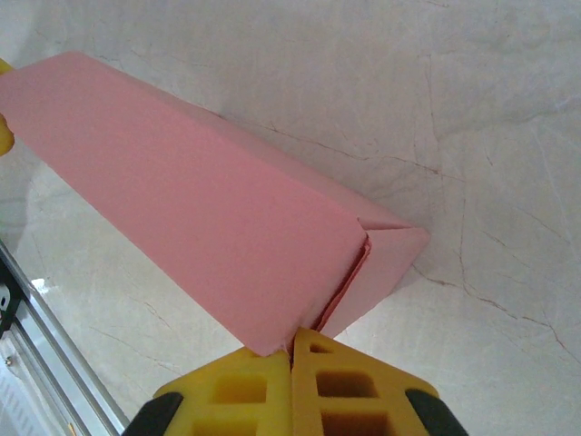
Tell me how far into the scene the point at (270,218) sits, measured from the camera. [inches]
3.6 inches
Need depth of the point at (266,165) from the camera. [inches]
3.9 inches
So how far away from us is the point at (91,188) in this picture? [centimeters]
11.1 centimeters
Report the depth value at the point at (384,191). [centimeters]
18.6 centimeters
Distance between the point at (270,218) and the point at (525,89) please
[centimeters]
14.0 centimeters
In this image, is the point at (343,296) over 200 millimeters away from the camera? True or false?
false
